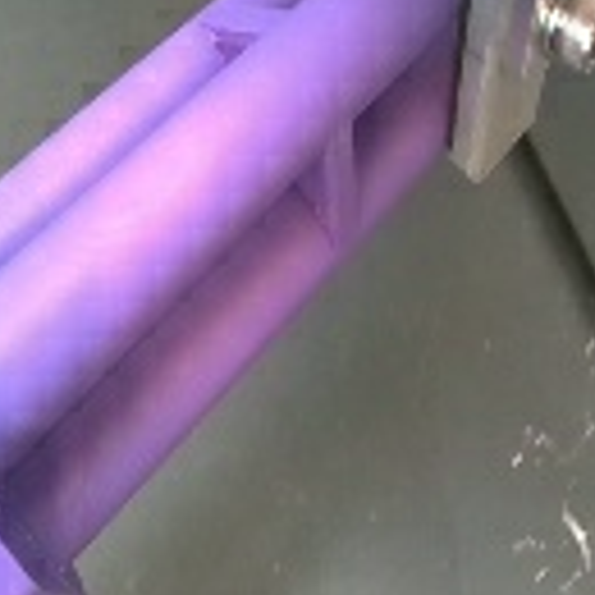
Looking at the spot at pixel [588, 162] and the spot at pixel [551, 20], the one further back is the spot at pixel [588, 162].
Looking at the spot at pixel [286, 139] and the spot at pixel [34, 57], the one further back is the spot at pixel [34, 57].
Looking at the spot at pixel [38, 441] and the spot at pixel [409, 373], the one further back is the spot at pixel [409, 373].
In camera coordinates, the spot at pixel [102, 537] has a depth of twenty-four centimetres.
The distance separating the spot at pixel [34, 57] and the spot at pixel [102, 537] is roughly twelve centimetres.
